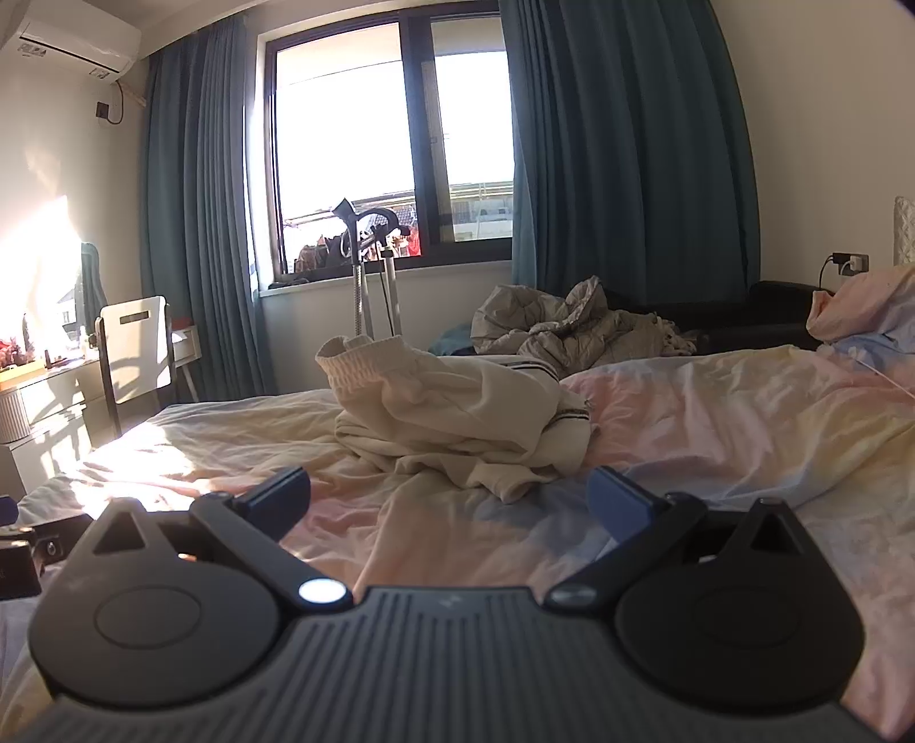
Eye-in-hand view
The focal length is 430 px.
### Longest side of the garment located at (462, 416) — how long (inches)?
Roughly 12.7 in

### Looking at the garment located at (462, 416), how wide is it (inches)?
Roughly 6.2 in

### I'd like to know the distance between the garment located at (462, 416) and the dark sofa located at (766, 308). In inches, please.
Roughly 69.0 in

